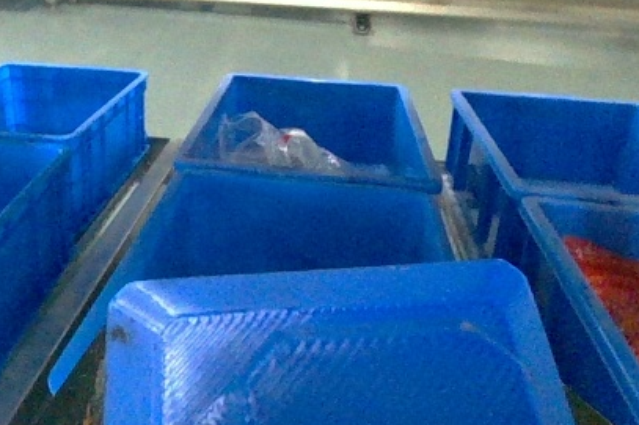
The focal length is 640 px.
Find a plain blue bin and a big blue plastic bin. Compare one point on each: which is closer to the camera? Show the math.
Plain blue bin: at (374, 403), depth ≈ 6.2 cm
Big blue plastic bin: at (16, 90), depth ≈ 128.4 cm
Depths: 6.2 < 128.4
Closer: plain blue bin
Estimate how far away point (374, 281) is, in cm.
6.6
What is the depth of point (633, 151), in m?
1.116
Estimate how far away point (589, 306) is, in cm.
56.4
